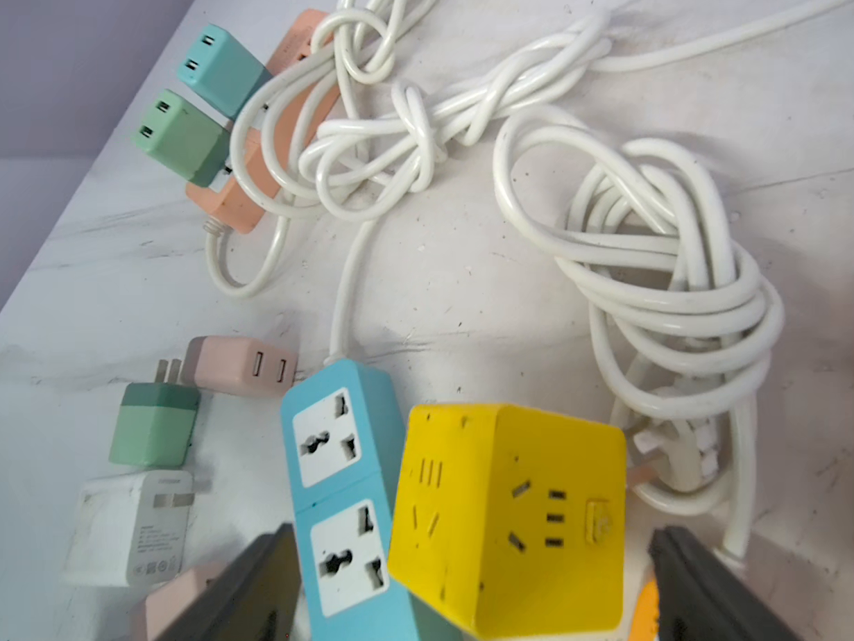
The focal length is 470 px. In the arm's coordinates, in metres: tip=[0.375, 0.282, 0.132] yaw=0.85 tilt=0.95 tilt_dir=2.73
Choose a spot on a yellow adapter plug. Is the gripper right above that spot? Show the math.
Yellow adapter plug: pixel (513, 479)
Spot straight below the gripper: (535, 543)
Error right in the image ≈ -0.004 m
Error up in the image ≈ 0.017 m
Image right, in the arm's axes = (cos(yaw), sin(yaw)) = (cos(0.85), sin(0.85)) = (0.660, 0.751)
Image up, in the arm's axes = (-sin(yaw), cos(yaw)) = (-0.751, 0.660)
Move = error right * image right + error up * image up = -0.004 * (0.660, 0.751) + 0.017 * (-0.751, 0.660) = (-0.015, 0.008) m
Target = tip + move = (0.375, 0.282) + (-0.015, 0.008) = (0.360, 0.290) m
Length of the move = sqrt((-0.015)^2 + 0.008^2) = 0.017 m
Lined up (within 0.02 m)? 0.017 < 0.02, so yes
